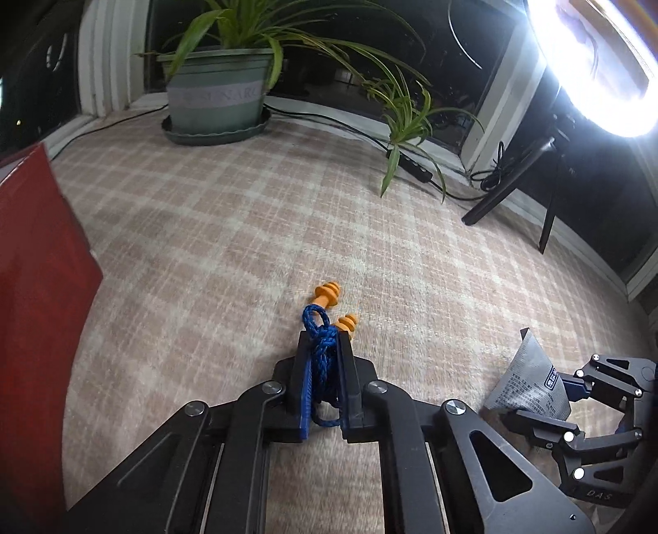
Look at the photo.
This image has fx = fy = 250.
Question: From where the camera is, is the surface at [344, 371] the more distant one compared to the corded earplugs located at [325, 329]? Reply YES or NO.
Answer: NO

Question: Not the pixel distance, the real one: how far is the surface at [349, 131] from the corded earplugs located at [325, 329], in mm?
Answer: 329 mm

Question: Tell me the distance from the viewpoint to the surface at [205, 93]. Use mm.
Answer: I'd estimate 194 mm.

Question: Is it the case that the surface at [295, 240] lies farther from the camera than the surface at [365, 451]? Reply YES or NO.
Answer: YES

